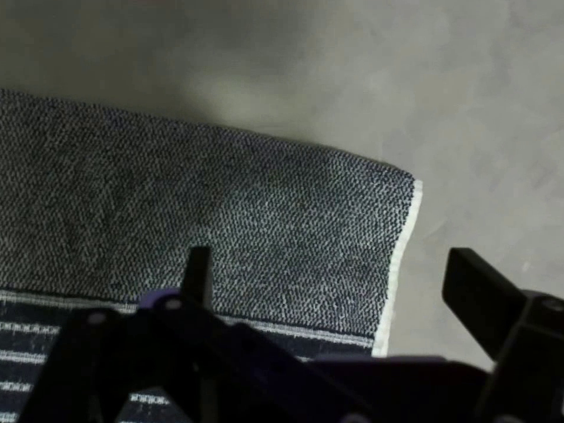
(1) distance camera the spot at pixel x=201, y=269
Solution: 14.0 cm
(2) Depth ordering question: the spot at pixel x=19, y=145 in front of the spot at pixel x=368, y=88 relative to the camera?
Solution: yes
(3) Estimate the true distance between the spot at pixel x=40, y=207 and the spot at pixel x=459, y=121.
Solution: 32.8 cm
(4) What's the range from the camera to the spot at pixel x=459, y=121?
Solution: 36.7 cm
